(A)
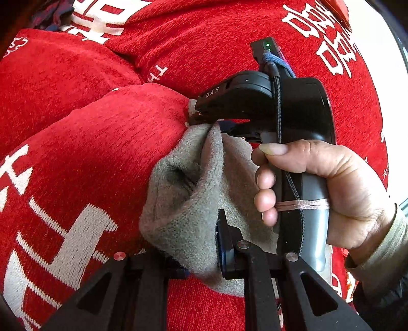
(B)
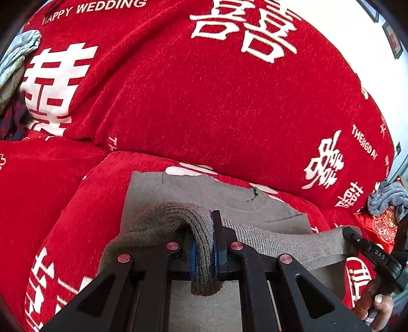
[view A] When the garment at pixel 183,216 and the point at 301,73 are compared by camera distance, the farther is the point at 301,73.
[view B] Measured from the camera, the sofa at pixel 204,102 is 285mm away.
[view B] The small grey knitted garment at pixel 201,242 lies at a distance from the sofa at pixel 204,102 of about 269mm.
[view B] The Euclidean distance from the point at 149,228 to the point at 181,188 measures 197mm.
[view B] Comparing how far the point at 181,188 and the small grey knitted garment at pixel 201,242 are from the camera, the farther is the point at 181,188.
